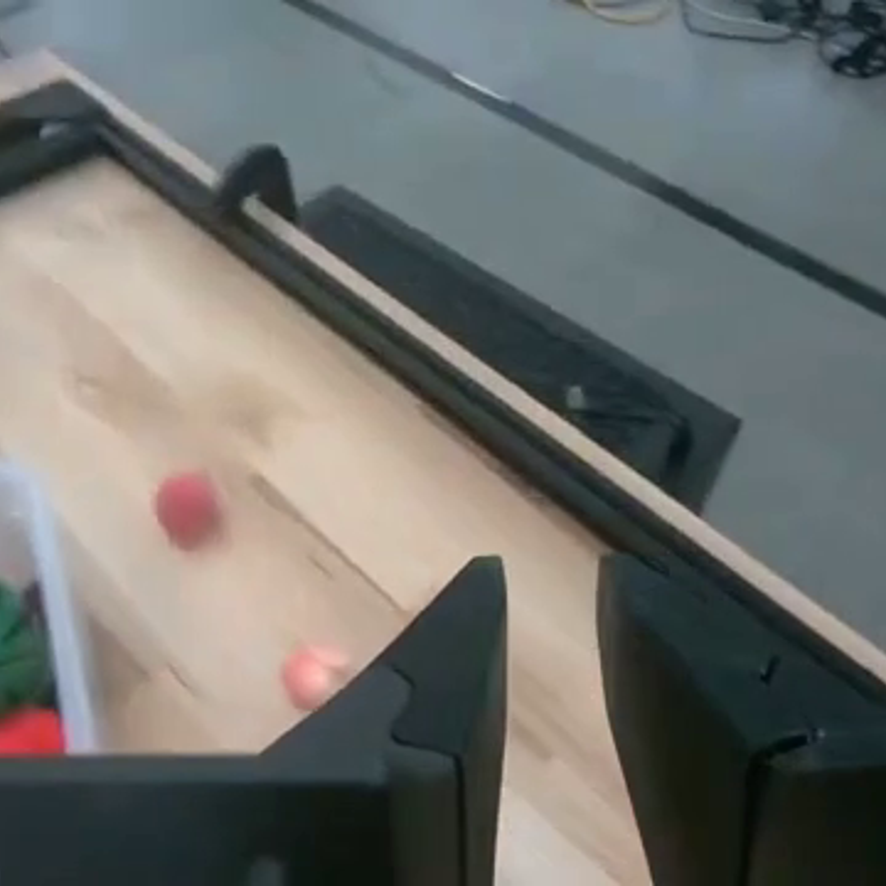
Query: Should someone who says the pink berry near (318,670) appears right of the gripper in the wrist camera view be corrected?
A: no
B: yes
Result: B
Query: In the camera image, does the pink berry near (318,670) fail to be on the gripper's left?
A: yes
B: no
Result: B
